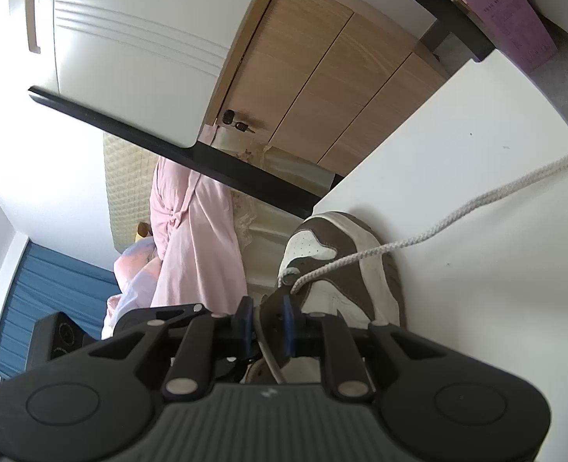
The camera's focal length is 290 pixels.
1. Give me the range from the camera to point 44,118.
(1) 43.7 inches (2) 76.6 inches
1
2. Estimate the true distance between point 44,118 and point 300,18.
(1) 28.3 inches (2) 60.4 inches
2
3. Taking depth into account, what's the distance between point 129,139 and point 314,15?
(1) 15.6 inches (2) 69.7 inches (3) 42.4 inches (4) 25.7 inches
1
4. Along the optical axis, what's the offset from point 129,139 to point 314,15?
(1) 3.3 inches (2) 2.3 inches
1
